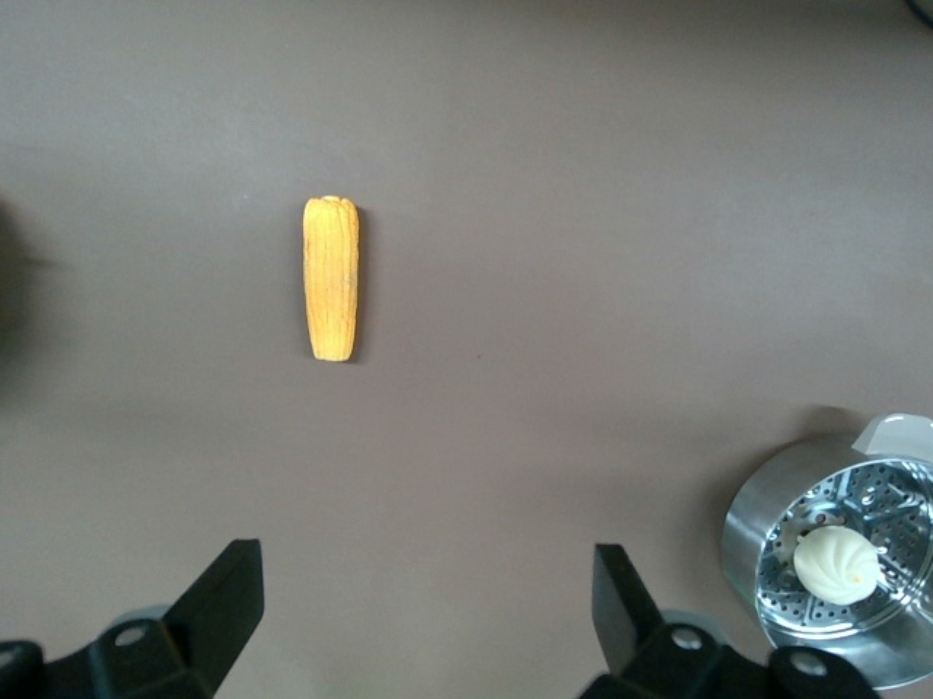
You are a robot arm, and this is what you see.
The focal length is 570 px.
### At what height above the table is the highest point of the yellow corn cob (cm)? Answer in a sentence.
Its top is 4.2 cm up.

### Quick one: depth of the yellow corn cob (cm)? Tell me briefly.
51.6 cm.

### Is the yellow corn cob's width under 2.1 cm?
Nope

